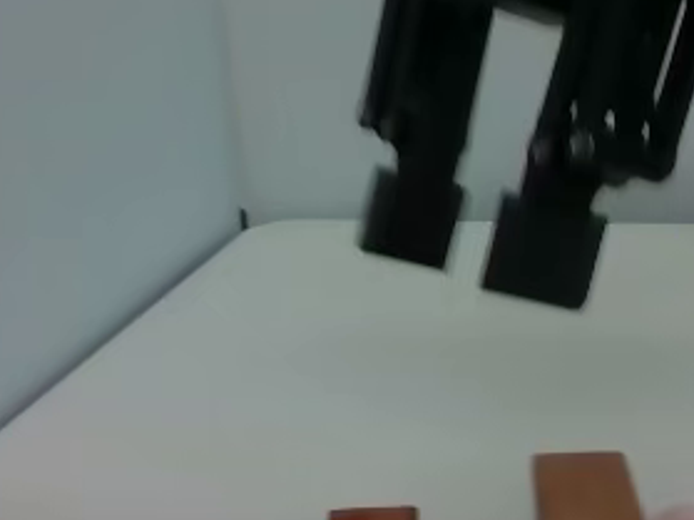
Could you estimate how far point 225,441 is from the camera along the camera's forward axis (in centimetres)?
58.8

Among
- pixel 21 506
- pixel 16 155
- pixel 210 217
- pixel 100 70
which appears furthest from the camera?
pixel 210 217

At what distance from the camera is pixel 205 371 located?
0.66 metres

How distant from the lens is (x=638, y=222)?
2.733 ft

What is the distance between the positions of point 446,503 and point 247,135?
0.39 m

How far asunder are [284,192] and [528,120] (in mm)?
147

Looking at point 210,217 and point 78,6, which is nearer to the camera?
point 78,6

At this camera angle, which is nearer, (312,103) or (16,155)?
(16,155)

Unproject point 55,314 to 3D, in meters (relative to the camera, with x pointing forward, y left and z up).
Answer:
(0.665, 0.128, -0.024)

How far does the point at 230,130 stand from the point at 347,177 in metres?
0.07

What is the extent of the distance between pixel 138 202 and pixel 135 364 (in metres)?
0.10

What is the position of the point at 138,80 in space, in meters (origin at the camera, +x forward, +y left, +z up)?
(0.743, 0.103, 0.089)

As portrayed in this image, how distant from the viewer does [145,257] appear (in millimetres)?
751

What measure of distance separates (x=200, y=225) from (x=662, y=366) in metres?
0.29

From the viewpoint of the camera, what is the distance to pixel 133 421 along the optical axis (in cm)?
61.4

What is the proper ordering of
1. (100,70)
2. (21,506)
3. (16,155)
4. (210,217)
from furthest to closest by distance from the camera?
(210,217) > (100,70) > (16,155) > (21,506)

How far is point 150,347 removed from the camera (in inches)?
27.35

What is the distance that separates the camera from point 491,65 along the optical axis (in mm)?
826

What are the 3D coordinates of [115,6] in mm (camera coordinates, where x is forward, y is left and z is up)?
(718, 111, 122)

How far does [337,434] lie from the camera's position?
0.59 m

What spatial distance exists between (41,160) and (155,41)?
5.28 inches

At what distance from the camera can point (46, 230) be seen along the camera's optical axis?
0.66m

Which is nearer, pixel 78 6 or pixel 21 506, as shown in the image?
pixel 21 506
